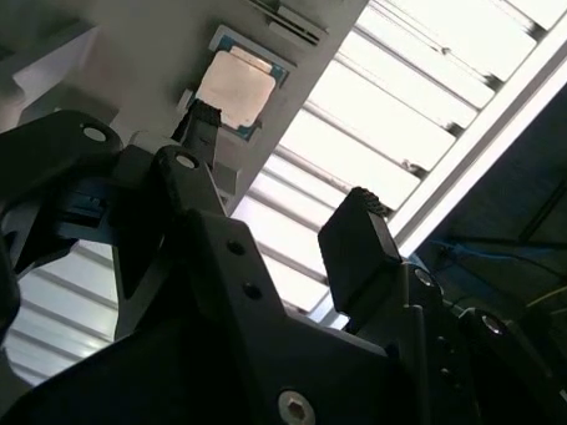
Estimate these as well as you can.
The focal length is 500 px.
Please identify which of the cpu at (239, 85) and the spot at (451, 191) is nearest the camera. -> The cpu at (239, 85) is the nearer one.
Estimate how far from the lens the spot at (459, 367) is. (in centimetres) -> 9.3 cm or so.
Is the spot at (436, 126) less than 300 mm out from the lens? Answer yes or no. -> no
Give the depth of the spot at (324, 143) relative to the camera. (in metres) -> Roughly 0.360 m from the viewpoint.
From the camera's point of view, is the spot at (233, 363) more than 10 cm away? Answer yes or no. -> no
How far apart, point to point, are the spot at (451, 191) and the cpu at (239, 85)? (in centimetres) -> Around 18.3 cm.
